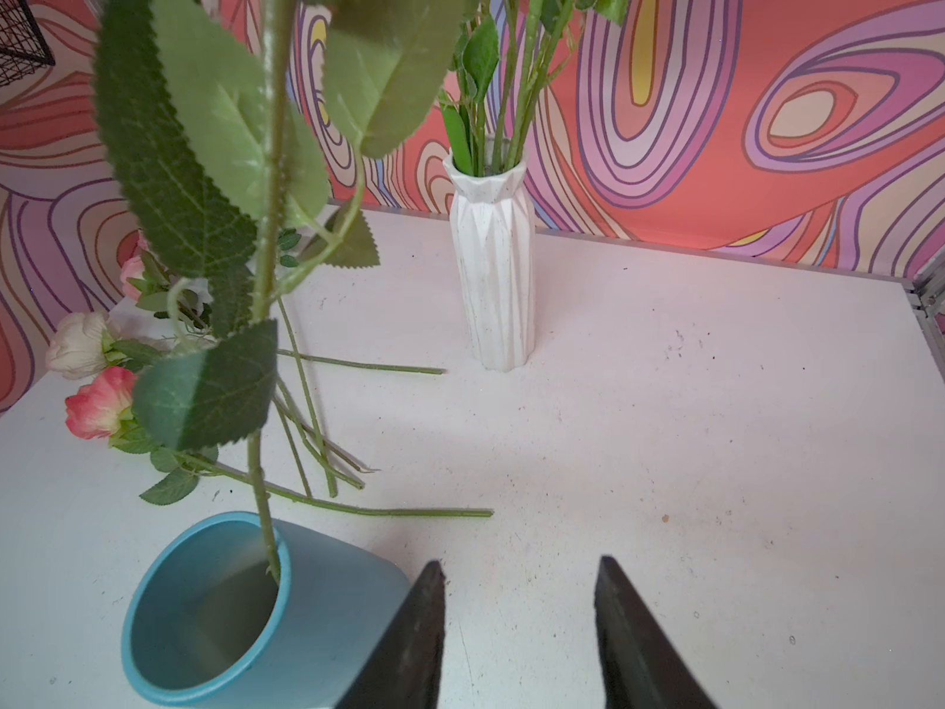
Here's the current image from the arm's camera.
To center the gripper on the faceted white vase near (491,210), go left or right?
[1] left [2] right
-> 1
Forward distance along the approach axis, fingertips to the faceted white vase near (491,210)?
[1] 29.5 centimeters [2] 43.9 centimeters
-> 1
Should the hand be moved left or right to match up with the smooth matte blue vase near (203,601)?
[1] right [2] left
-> 2
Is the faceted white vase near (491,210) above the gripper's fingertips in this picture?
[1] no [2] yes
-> 2
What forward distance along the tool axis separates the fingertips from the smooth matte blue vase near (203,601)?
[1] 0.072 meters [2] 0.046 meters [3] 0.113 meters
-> 1
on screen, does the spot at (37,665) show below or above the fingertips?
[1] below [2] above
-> 1
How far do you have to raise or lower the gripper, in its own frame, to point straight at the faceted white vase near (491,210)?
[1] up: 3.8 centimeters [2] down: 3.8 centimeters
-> 1
